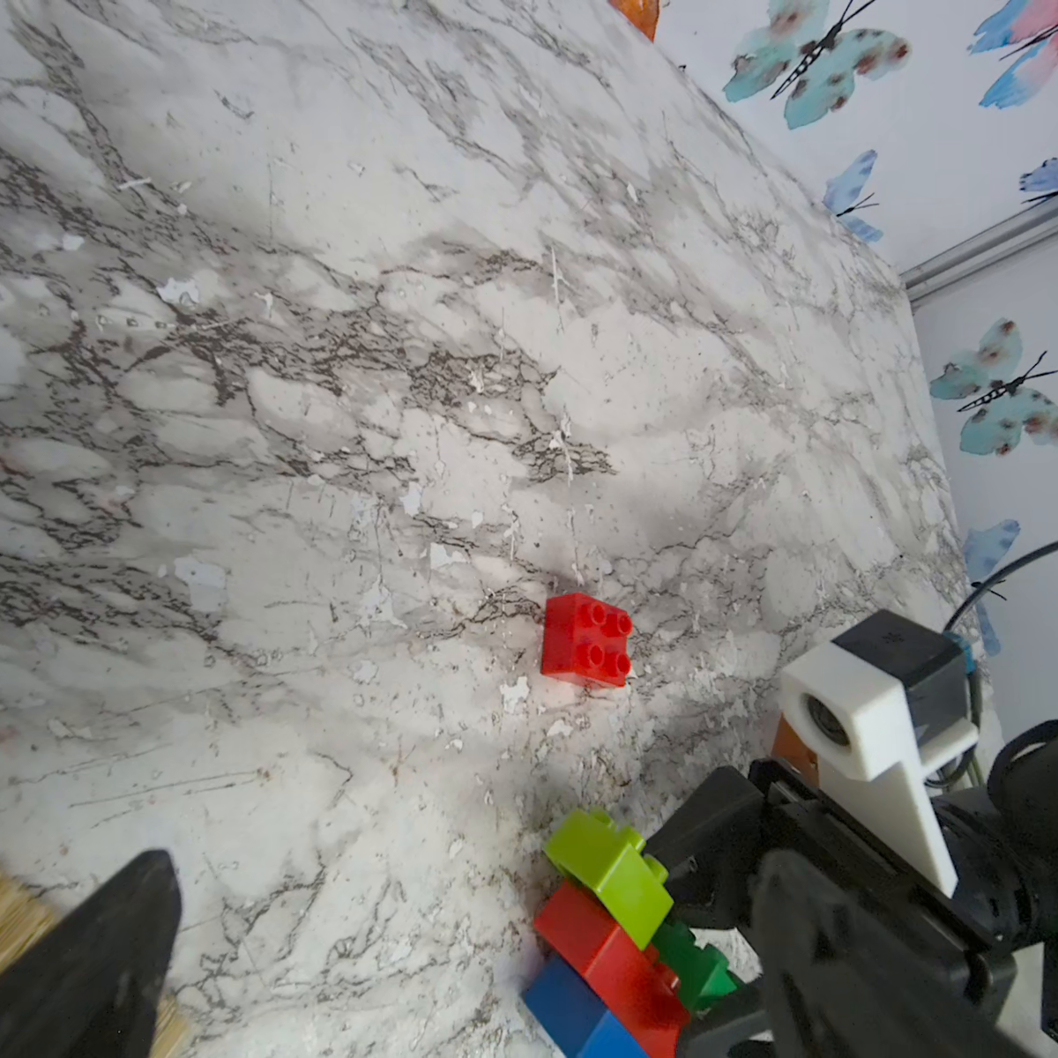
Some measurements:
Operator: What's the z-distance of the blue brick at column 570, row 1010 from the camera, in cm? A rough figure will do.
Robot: approx. 20 cm
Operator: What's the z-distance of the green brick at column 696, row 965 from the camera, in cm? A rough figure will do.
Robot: approx. 21 cm
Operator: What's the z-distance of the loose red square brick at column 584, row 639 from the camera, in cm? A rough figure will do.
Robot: approx. 24 cm
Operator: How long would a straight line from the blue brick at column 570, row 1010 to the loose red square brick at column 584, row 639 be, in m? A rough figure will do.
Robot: approx. 0.12 m
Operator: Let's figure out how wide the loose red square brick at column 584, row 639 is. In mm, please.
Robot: approx. 37 mm
